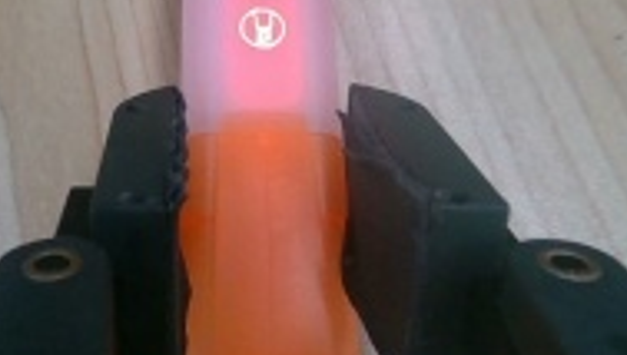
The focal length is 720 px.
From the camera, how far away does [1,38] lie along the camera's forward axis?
0.441 ft

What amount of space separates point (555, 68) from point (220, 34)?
0.237ft

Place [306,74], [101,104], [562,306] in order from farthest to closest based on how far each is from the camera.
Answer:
[101,104] > [306,74] > [562,306]

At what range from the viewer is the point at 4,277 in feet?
0.207

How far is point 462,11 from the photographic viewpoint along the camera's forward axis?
14.2 centimetres

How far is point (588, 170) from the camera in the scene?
0.134 meters

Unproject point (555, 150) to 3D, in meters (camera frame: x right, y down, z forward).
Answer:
(0.042, -0.005, 0.134)

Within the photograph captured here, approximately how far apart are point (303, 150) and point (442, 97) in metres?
0.055

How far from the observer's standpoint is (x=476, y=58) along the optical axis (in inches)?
5.47

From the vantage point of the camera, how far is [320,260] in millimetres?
83

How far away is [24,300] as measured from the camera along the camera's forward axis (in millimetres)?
61

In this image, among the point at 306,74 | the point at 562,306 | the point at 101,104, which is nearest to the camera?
the point at 562,306

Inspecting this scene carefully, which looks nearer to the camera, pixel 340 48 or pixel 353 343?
pixel 353 343

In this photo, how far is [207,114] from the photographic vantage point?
90mm

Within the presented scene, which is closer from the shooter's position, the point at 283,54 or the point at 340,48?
the point at 283,54

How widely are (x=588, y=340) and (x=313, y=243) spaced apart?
0.031 m

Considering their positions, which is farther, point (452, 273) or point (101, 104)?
point (101, 104)

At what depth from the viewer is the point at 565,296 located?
0.222 ft

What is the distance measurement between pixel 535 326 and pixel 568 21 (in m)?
0.092

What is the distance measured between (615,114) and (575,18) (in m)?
0.020

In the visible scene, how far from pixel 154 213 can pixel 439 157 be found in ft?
0.102

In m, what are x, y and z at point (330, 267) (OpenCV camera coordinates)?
(0.001, 0.010, 0.084)

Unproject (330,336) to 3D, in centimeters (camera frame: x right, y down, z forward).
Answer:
(0.1, 1.7, 8.1)
